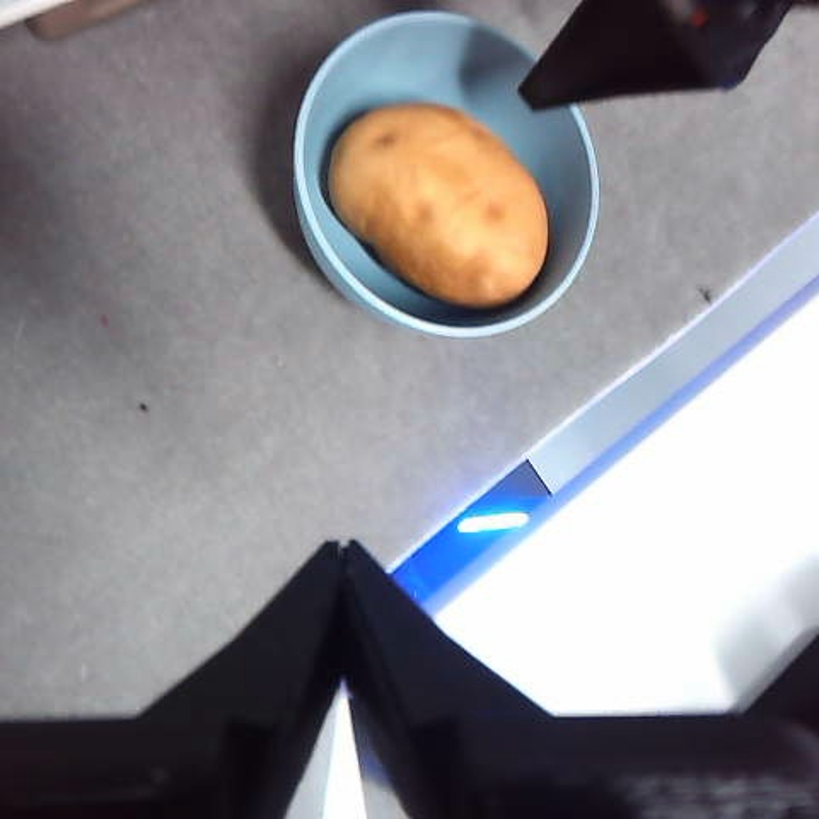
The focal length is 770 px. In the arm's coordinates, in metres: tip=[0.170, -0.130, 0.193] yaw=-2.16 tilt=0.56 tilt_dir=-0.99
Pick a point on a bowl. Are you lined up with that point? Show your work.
Bowl: at (442, 58)
Spot straight below the gripper: (231, 557)
Error right in the picture ~ 0.076 m
Error up in the picture ~ 0.194 m
Picture right, in the arm's axes = (cos(yaw), sin(yaw)) = (cos(-2.16), sin(-2.16)) = (-0.556, -0.831)
Picture up, in the arm's axes = (-sin(yaw), cos(yaw)) = (0.831, -0.556)
Move = error right * picture right + error up * picture up = 0.076 * (-0.556, -0.831) + 0.194 * (0.831, -0.556) = (0.119, -0.171) m
Goal = tip + move = (0.170, -0.130) + (0.119, -0.171) = (0.289, -0.301) m
Length of the move = sqrt(0.119**2 + (-0.171)**2) = 0.208 m
Lined up (within 0.02 m)? 0.208 >= 0.02, so no
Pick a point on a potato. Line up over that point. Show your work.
Potato: at (424, 183)
Spot straight below the gripper: (231, 557)
Error right in the picture ~ 0.063 m
Error up in the picture ~ 0.137 m
Picture right, in the arm's axes = (cos(yaw), sin(yaw)) = (cos(-2.16), sin(-2.16)) = (-0.556, -0.831)
Picture up, in the arm's axes = (-sin(yaw), cos(yaw)) = (0.831, -0.556)
Move = error right * picture right + error up * picture up = 0.063 * (-0.556, -0.831) + 0.137 * (0.831, -0.556) = (0.079, -0.129) m
Goal = tip + move = (0.170, -0.130) + (0.079, -0.129) = (0.249, -0.259) m
Length of the move = sqrt(0.079**2 + (-0.129)**2) = 0.151 m
Lined up before moving (within 0.02 m)? 0.151 >= 0.02, so no
